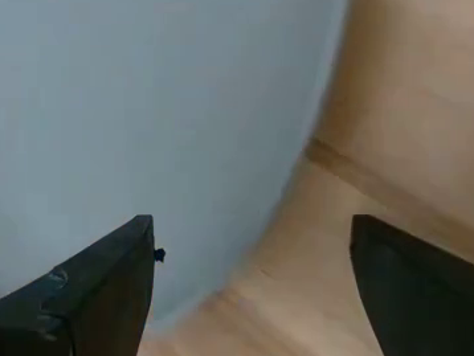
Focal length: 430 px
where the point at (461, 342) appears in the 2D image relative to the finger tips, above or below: Below
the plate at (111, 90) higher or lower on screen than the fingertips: Higher
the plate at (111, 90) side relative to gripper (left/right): Left
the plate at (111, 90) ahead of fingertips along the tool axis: 0.060 m
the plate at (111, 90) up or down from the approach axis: Up
